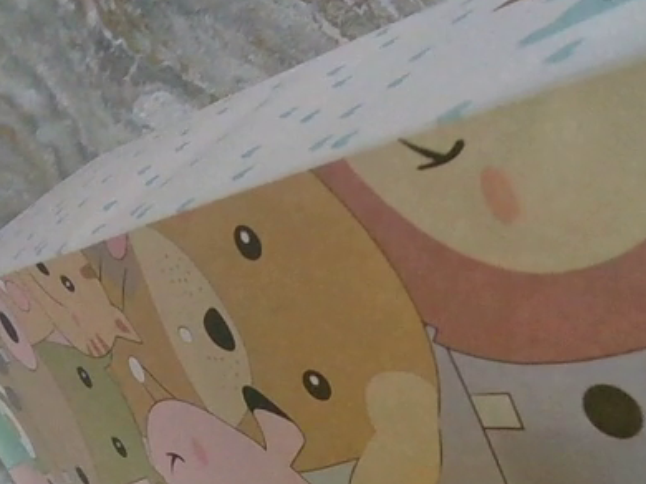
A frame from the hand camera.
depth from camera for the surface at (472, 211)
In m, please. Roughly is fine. 0.07
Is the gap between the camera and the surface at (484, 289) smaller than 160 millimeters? Yes
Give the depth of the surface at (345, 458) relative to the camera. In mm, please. 94
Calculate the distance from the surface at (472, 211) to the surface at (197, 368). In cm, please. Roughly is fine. 6
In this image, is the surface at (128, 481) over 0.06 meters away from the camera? Yes
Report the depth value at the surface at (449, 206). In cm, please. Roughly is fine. 7
